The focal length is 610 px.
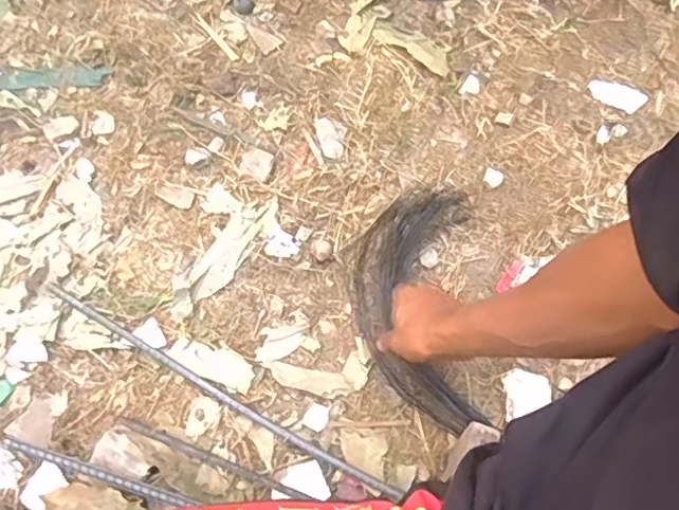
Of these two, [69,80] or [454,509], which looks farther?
[69,80]

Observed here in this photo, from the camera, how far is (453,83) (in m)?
0.949

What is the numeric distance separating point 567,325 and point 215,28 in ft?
2.542

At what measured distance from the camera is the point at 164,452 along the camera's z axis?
675mm

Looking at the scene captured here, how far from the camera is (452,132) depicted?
0.907 m

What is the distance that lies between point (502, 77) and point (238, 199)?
46.2 cm

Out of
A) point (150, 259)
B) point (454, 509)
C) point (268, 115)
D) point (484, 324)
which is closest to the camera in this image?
point (454, 509)

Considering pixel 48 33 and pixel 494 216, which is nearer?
pixel 494 216

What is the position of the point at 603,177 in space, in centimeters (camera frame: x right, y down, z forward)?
(38.1, -11.2, 87.5)

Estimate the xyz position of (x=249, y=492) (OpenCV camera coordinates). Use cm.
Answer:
(-10.0, 26.3, 66.9)

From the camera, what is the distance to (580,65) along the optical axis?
38.11 inches

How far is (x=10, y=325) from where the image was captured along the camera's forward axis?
742 mm

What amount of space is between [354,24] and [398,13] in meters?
0.077

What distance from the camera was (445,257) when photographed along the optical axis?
816mm

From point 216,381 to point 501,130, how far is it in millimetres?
545

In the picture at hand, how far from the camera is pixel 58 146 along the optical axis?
0.869m

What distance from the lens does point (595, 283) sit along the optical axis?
40.2 cm

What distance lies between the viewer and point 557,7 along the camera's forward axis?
1.028 metres

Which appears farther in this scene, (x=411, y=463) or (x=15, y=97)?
(x=15, y=97)

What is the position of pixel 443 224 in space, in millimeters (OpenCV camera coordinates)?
(143, -41, 832)

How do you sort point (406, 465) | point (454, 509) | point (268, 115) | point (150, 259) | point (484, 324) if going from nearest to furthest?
point (454, 509), point (484, 324), point (406, 465), point (150, 259), point (268, 115)

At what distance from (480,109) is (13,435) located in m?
0.767

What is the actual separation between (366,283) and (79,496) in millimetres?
408
